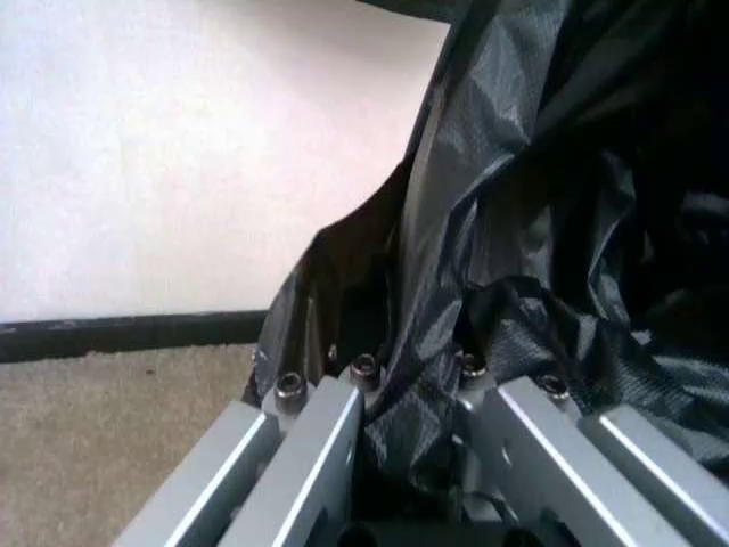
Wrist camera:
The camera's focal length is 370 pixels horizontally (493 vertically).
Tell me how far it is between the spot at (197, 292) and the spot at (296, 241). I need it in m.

0.148m.

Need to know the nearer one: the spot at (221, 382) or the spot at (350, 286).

The spot at (350, 286).

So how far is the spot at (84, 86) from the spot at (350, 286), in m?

0.360m.

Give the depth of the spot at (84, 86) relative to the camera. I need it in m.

0.335m.

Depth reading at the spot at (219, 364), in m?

0.557m.

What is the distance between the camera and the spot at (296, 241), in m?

0.501m.

